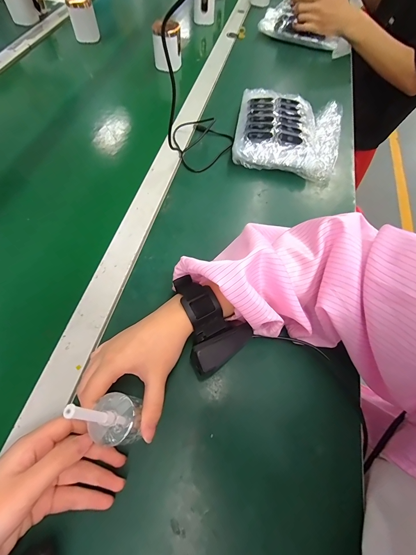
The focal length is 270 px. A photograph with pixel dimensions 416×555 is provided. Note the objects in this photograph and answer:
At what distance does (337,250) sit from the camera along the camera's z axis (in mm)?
274

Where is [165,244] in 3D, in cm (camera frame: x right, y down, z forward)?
(-6.0, -4.7, 38.4)

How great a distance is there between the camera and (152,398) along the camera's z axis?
247 mm

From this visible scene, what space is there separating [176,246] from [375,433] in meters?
0.344

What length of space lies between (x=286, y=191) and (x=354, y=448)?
36.4 cm

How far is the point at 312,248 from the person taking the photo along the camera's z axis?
0.965 ft

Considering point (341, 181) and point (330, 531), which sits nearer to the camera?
point (330, 531)

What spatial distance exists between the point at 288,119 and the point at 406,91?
0.548 meters

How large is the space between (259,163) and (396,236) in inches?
10.25

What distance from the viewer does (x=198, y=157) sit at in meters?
0.471

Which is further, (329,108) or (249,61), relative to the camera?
(249,61)

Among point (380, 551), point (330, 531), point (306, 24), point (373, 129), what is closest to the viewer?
point (380, 551)

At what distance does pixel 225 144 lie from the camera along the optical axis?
1.569 feet

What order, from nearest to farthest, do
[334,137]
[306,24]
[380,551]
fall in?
1. [380,551]
2. [334,137]
3. [306,24]

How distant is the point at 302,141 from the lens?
446mm

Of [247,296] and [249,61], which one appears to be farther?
[249,61]

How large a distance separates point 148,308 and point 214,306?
0.099 m

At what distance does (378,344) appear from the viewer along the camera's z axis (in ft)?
0.770

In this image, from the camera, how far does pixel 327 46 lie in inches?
26.40

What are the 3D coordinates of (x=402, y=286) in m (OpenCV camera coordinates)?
(0.158, 0.008, 0.220)

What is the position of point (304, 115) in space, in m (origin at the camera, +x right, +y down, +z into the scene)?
(0.170, -0.286, 0.479)

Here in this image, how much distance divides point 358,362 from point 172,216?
0.304 m

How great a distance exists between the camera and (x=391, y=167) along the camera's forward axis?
151.4 centimetres
